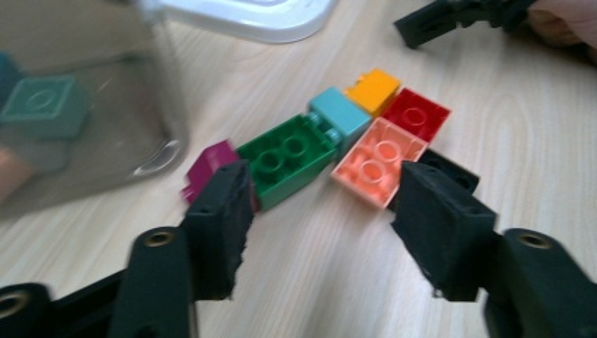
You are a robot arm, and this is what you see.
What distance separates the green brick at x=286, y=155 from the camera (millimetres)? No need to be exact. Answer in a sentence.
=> It's 165 mm away.
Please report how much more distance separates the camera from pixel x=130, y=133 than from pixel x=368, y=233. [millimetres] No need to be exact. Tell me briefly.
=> 32 mm.
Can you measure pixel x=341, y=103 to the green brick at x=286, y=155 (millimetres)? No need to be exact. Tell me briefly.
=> Straight line: 43 mm.
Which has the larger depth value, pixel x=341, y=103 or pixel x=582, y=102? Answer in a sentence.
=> That's pixel x=582, y=102.
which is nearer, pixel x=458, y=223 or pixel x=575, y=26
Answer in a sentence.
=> Pixel x=458, y=223 is nearer.
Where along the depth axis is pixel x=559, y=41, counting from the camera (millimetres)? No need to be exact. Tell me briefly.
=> About 233 mm from the camera.
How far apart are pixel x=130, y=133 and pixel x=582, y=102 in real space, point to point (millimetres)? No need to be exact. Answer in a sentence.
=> My estimate is 313 mm.
